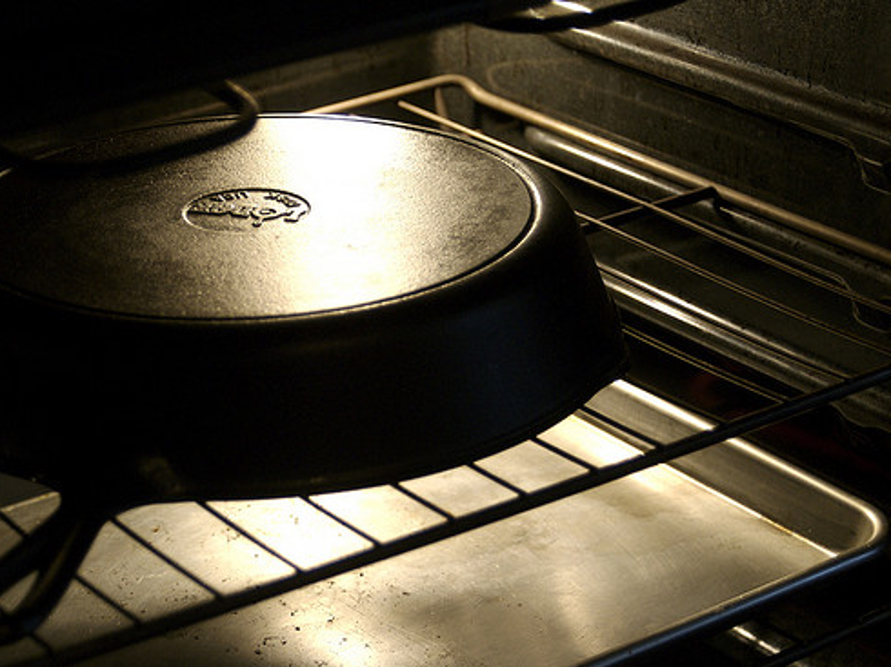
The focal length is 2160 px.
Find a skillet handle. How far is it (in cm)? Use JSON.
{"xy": [19, 564], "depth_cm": 81.0}
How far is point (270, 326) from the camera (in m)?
0.880
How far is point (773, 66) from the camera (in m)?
1.170
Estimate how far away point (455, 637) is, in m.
1.062
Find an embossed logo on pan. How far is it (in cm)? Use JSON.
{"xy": [246, 209], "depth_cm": 98.4}
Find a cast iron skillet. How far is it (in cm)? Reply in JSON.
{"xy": [246, 324], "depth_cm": 88.1}
